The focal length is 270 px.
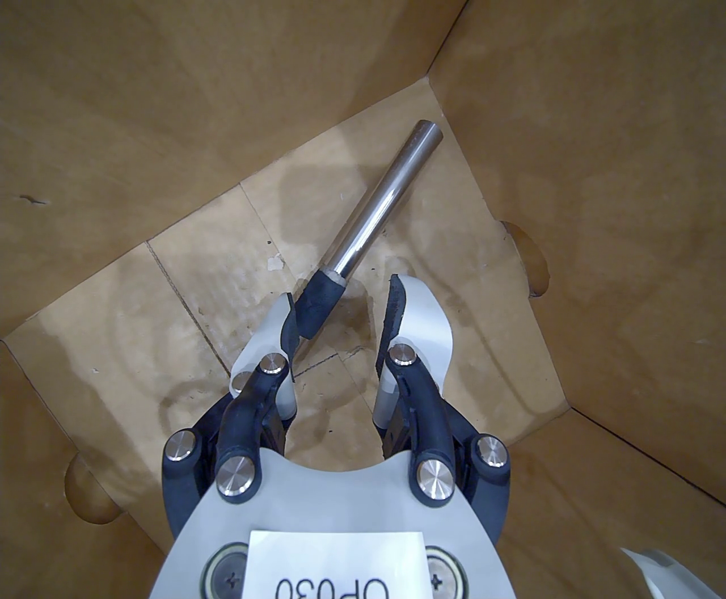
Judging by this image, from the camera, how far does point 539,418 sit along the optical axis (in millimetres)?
168

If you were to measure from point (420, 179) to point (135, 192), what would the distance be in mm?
132

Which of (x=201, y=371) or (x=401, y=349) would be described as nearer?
(x=401, y=349)

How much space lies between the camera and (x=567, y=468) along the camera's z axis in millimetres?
145

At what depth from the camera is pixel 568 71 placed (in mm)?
72

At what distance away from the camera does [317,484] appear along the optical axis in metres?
0.06

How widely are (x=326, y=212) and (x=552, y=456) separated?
201 millimetres

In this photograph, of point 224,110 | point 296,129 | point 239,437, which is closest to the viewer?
point 239,437

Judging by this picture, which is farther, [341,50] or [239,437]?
[341,50]

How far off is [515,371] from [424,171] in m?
0.13

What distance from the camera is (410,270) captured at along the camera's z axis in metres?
0.15

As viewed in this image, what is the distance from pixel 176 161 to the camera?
0.10m

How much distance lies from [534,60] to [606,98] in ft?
0.09

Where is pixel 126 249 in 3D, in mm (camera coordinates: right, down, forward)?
(-117, -21, 141)

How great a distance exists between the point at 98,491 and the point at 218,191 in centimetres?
20.2

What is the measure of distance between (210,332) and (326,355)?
6.6 cm

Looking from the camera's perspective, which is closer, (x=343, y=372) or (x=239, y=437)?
(x=239, y=437)

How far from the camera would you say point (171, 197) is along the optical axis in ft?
0.40

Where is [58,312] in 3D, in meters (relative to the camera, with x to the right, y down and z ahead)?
(-0.160, 0.013, 0.142)

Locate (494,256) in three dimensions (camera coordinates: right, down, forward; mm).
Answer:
(86, -20, 154)

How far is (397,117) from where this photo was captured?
14.2cm

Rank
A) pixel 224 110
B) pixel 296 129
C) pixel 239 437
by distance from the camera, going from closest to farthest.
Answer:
pixel 239 437
pixel 224 110
pixel 296 129

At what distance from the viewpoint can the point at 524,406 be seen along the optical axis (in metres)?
0.17
